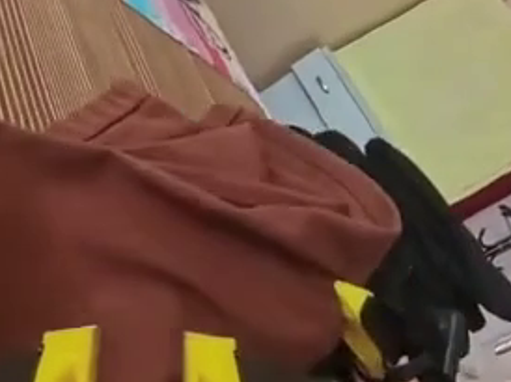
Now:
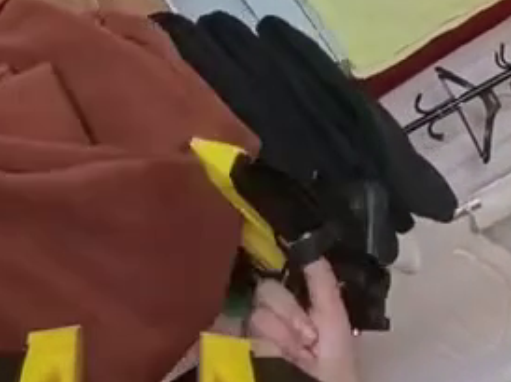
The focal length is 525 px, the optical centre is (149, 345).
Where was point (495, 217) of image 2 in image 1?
out of view
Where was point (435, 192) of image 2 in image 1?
[502, 293]
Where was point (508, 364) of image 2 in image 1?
out of view
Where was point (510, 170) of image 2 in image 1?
out of view
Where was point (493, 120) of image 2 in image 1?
out of view
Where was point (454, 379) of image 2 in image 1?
out of view
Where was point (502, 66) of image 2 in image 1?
out of view
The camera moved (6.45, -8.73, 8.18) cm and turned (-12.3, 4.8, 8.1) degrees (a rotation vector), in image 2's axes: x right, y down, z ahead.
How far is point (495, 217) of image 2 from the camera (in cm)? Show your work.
Same point in image 1: out of view, so can't triangulate
Depth ≈ 186.0 cm
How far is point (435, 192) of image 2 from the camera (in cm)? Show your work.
Same point in image 1: (502, 293)
Lens distortion: too large to triangulate
Depth ≈ 52.5 cm
